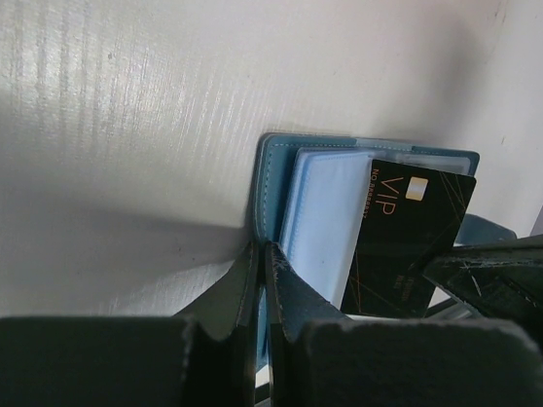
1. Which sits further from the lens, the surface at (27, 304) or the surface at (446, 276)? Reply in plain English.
In terms of distance to the camera, between the surface at (446, 276) and the surface at (27, 304) the larger belongs to the surface at (446, 276).
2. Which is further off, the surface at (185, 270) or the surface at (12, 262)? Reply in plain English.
From the camera's viewpoint, the farther of the surface at (185, 270) and the surface at (12, 262) is the surface at (185, 270).
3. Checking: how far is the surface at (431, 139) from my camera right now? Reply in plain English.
The camera is separated from the surface at (431, 139) by 0.234 m.
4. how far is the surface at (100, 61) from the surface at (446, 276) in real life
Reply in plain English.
Straight-line distance, the surface at (446, 276) to the surface at (100, 61): 0.181 m.
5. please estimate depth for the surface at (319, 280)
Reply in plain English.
The surface at (319, 280) is at a depth of 0.179 m.
